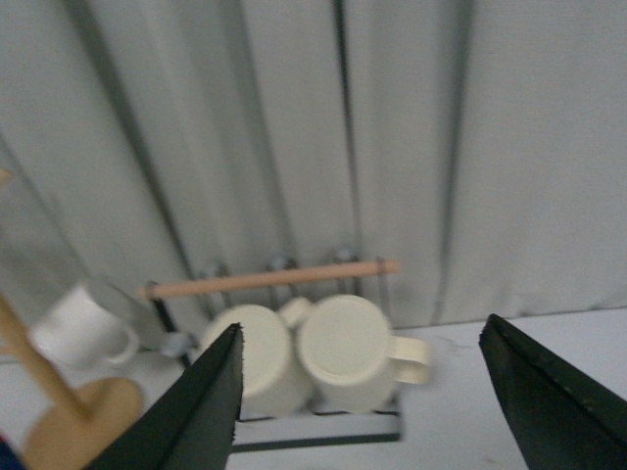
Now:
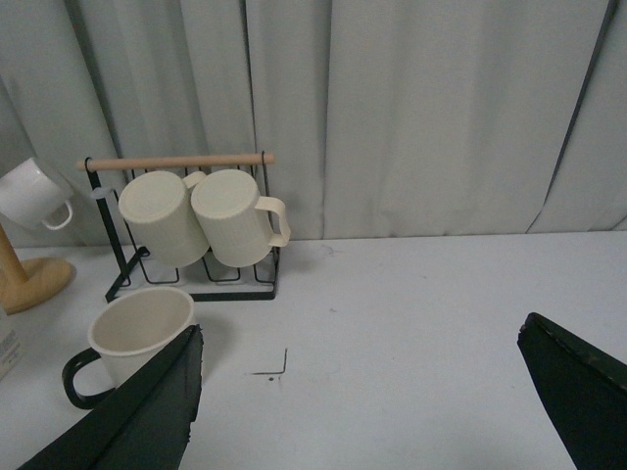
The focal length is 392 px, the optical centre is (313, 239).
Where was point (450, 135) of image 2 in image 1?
[625, 198]
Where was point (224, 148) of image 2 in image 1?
[316, 244]
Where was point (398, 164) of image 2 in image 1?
[546, 240]
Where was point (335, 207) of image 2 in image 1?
[456, 293]
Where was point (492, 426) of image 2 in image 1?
out of view
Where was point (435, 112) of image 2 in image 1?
[608, 171]
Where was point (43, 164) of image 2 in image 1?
[95, 285]
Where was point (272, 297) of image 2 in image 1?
[400, 438]
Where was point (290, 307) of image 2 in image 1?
[428, 454]
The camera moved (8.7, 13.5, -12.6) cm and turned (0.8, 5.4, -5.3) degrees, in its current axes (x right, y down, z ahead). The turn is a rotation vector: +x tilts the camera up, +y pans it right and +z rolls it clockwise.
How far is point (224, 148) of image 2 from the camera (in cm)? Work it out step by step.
Match in image 1: (316, 244)
Lens distortion: small
With the camera's turn undone = (316, 244) rotated by (-0.8, -5.4, 5.3) degrees = (278, 248)
Shift in y = 248 - 148 = 100 px
Pixels from centre = 248 - 239 = 9 px
Depth = (focal length × move down - pixels from centre × move ahead) / shift = (392 × 13.5 - 9 × (-12.6)) / 100 = (5292 - (-113.4)) / 100 = 5405.4 / 100 = 54.1 cm
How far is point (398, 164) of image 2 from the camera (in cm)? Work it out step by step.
Match in image 1: (546, 240)
Lens distortion: small
With the camera's turn undone = (546, 240) rotated by (-0.8, -5.4, 5.3) degrees = (497, 264)
Shift in y = 264 - 164 = 100 px
Pixels from centre = 264 - 239 = 25 px
Depth = (focal length × move down - pixels from centre × move ahead) / shift = (392 × 13.5 - 25 × (-12.6)) / 100 = (5292 - (-315)) / 100 = 5607 / 100 = 56.1 cm
